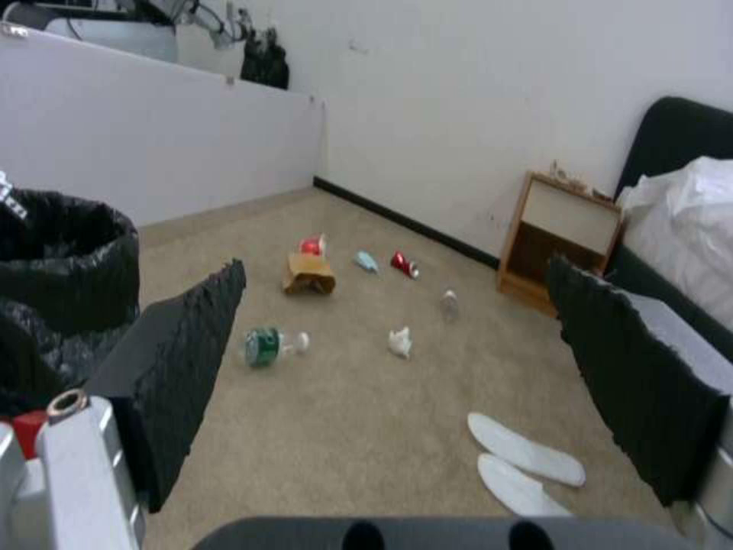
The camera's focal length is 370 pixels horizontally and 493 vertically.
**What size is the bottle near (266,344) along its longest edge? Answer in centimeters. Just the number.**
17.0

